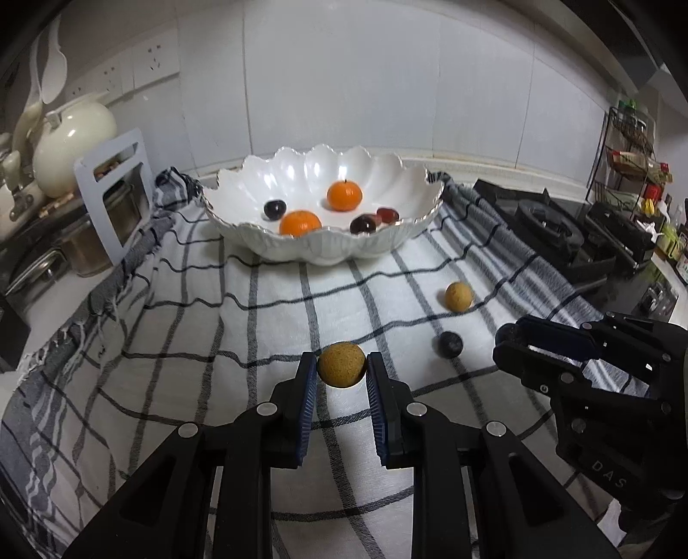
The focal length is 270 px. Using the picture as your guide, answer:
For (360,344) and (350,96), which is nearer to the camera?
(360,344)

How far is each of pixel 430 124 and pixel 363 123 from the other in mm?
135

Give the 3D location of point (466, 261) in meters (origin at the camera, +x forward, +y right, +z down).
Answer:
(0.282, 0.146, -0.035)

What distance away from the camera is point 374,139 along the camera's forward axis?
419mm

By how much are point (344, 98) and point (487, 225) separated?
304 millimetres

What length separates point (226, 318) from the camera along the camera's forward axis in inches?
8.60

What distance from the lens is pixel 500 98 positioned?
0.368 metres

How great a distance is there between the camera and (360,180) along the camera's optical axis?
392mm

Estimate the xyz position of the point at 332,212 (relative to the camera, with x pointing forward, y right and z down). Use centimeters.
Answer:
(34.1, -1.2, -10.5)

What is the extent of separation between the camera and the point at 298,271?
10.37 inches

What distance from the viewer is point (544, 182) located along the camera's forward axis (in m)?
0.515

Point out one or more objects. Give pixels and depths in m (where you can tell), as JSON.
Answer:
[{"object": "grey rack", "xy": [114, 189]}, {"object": "checked cloth", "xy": [172, 327], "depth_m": 0.210}]

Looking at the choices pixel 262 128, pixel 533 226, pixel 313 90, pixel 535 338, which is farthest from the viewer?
pixel 262 128

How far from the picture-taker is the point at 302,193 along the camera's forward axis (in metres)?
0.377

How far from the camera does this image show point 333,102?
356mm

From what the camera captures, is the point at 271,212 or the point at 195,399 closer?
the point at 195,399

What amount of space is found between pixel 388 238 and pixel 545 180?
2.128 ft

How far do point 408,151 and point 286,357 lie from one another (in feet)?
1.444
